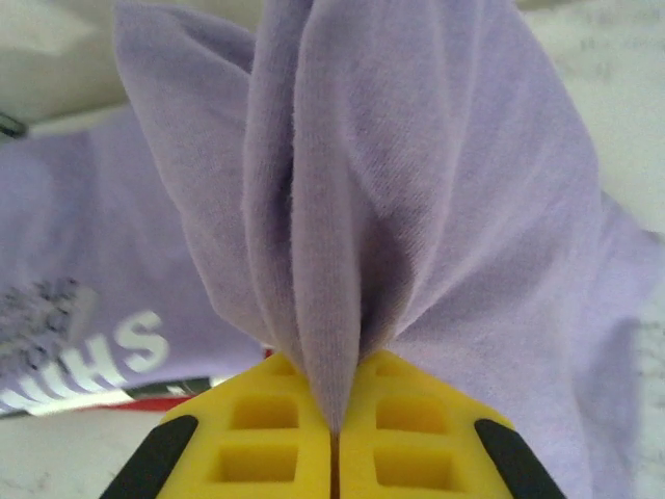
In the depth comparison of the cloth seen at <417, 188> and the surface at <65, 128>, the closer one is the cloth seen at <417, 188>.
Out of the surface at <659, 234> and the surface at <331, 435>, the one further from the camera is the surface at <659, 234>.
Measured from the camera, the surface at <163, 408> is 30 centimeters away.
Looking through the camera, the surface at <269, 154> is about 7 centimeters away.
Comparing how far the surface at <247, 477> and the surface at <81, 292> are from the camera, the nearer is the surface at <247, 477>.
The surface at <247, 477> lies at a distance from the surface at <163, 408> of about 27 centimeters.
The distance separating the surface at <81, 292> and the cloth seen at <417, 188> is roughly 25 centimeters.
